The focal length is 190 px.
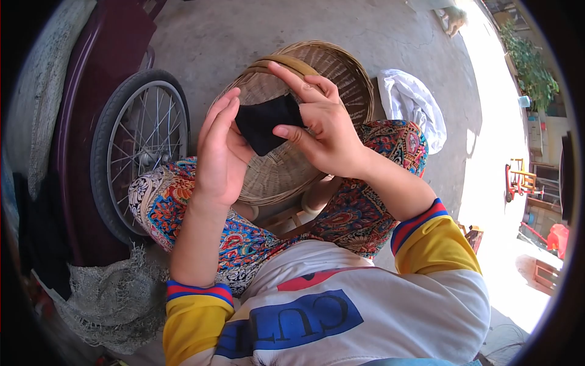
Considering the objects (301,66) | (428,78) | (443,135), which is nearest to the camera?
(301,66)

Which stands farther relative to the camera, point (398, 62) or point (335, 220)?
point (398, 62)

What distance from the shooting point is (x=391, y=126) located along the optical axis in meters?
0.316

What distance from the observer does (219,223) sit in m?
0.216

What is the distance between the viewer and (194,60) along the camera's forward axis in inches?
23.24

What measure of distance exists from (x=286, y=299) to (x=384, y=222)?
240 millimetres

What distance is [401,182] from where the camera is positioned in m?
0.226

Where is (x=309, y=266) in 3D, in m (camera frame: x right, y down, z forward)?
(0.037, 0.161, 0.318)

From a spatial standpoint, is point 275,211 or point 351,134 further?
point 275,211

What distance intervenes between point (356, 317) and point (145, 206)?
33.1 centimetres

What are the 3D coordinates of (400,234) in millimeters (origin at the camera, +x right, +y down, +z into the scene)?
(191, 94, 270)

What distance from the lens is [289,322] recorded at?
186 mm

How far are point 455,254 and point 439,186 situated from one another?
95.9 centimetres

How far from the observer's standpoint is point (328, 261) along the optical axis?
1.072 feet

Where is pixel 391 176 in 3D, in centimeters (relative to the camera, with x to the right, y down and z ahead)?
(13.4, -0.3, 21.8)

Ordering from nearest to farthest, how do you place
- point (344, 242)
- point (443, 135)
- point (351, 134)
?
point (351, 134) < point (344, 242) < point (443, 135)

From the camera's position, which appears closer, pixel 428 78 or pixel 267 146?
pixel 267 146

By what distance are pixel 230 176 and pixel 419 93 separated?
824 mm

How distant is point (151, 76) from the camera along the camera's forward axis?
28.2cm

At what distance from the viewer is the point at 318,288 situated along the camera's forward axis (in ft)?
0.808

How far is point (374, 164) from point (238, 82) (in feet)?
1.239

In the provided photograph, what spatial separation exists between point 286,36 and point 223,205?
2.525ft

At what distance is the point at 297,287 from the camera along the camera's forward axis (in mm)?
270
